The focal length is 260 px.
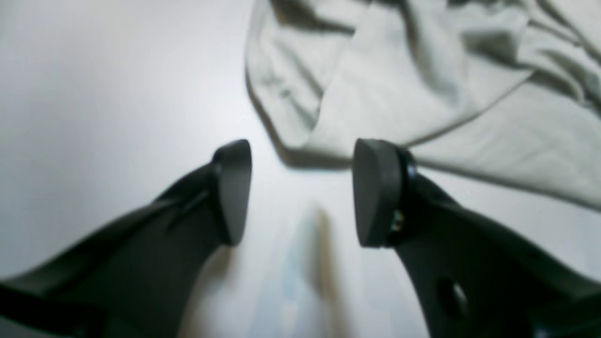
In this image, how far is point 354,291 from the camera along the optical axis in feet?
0.54

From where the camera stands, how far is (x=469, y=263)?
0.06 meters

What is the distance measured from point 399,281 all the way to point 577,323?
0.14m

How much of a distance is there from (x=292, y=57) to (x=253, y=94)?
4.3cm

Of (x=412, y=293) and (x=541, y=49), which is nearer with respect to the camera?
(x=412, y=293)

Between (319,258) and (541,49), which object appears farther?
(541,49)

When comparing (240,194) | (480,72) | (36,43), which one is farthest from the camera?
(480,72)

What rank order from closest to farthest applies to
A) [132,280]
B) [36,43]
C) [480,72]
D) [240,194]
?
[132,280]
[240,194]
[36,43]
[480,72]

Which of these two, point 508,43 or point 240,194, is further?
point 508,43

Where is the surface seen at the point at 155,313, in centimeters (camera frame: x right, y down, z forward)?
(-3.8, 3.6, 6.4)

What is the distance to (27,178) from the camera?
14.1 cm

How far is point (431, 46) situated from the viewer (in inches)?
8.02

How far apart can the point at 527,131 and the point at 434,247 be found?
0.21m

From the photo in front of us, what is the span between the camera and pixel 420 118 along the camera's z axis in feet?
0.64

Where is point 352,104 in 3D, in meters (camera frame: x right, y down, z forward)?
(0.035, -0.050, 0.191)

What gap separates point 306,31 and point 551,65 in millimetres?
230

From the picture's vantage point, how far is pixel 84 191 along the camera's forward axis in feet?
0.48

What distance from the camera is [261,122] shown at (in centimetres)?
17.5

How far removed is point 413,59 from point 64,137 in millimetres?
252

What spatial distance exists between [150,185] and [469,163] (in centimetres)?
22.4

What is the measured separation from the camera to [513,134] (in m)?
0.21

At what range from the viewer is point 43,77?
15.4 cm

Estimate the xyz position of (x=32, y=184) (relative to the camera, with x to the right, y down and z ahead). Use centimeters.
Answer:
(-15.5, 0.7, 14.1)
